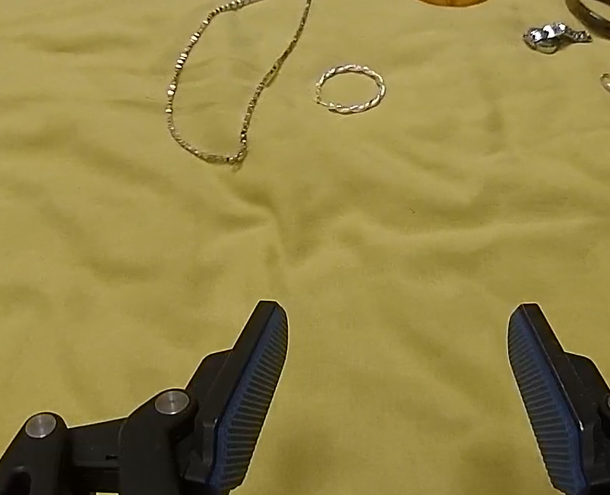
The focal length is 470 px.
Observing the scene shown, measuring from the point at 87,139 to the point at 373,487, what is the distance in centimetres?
23.8

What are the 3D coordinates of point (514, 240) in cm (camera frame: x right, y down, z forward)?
(9.5, -0.2, 19.8)

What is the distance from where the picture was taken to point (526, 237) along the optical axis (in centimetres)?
19.8

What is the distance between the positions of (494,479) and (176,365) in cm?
13.7

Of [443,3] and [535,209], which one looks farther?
[443,3]

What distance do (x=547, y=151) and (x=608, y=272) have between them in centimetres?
7.5

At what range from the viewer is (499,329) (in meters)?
0.18

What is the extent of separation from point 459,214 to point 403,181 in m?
0.03

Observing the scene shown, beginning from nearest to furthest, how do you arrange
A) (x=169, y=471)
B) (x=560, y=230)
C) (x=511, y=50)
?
(x=169, y=471), (x=560, y=230), (x=511, y=50)

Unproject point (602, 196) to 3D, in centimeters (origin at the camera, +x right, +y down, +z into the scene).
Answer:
(15.0, -2.3, 20.2)

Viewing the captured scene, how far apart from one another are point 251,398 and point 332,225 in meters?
0.13

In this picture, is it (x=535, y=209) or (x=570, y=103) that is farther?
(x=570, y=103)

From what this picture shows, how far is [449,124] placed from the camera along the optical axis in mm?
236

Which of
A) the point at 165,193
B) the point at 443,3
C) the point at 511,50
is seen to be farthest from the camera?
the point at 443,3

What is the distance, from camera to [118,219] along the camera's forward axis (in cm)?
23.1

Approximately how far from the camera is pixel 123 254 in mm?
221

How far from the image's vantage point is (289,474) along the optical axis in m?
0.17

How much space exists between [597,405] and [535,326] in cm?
3.1

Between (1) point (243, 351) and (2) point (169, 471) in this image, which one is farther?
(1) point (243, 351)

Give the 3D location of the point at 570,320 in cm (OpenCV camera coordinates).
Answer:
(11.2, 3.5, 17.7)

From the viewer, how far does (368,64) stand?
0.864 ft

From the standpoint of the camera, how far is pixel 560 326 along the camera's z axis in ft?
0.58

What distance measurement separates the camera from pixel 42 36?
31.8cm
